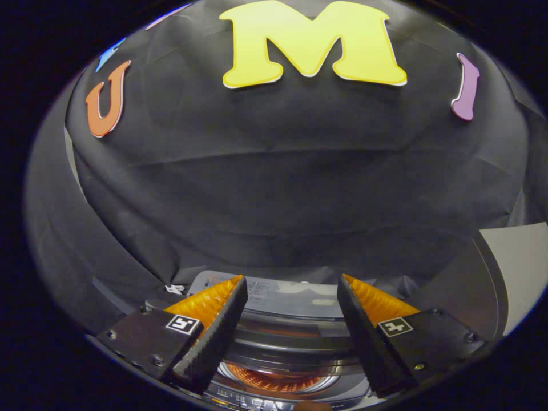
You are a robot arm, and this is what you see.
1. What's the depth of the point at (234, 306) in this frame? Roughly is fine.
11cm
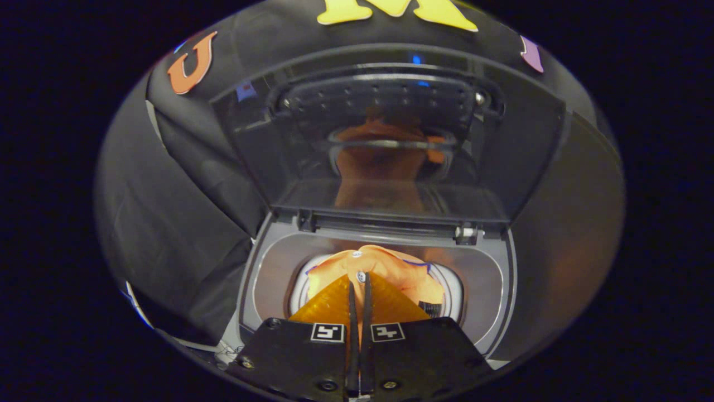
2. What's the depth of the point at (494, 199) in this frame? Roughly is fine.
17cm
